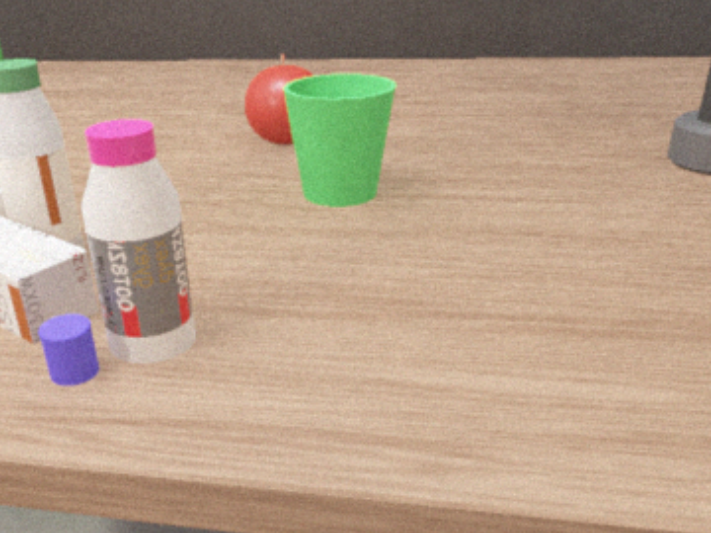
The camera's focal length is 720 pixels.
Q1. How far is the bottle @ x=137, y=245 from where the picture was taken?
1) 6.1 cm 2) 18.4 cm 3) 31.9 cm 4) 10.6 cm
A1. 3

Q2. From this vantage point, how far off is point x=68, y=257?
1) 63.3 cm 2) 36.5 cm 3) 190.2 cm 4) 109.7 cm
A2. 2

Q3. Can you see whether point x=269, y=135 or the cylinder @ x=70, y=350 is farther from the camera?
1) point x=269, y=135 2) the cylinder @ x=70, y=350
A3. 1

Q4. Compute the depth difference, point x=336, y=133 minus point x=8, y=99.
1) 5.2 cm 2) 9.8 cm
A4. 2

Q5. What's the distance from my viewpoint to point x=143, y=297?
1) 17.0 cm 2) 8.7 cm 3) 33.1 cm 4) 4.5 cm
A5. 3

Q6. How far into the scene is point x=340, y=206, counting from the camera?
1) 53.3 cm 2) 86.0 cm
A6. 1

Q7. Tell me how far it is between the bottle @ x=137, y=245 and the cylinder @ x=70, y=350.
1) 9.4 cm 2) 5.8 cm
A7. 2

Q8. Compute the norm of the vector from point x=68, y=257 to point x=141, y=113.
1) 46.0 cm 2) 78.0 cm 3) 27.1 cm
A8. 1

